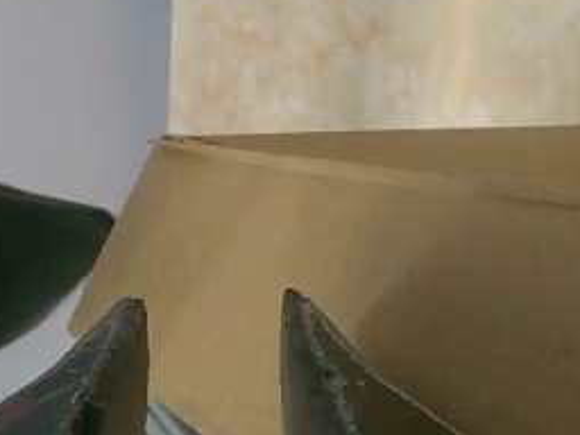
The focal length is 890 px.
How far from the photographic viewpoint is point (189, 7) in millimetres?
674

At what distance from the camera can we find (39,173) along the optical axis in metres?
0.737

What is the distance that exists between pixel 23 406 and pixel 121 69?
67.9cm

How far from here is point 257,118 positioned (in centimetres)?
59.4

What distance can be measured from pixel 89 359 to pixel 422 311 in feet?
0.176

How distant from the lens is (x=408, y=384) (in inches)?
5.39

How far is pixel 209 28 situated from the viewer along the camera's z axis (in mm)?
645

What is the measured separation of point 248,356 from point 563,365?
2.81 inches

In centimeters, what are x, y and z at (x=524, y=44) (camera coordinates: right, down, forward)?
(9.9, -7.4, 38.0)

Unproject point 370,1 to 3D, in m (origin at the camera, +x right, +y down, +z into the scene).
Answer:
(0.042, -0.115, 0.472)

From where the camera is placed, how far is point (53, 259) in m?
0.292

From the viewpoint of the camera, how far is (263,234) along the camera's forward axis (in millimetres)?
184

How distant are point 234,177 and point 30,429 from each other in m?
0.120

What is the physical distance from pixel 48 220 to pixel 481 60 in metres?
0.213

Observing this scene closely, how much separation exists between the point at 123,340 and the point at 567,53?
0.943ft

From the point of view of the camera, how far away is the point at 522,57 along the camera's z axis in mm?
382

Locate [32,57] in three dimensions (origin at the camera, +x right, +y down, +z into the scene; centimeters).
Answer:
(-20.9, -13.0, 70.8)

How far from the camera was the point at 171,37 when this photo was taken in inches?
29.95
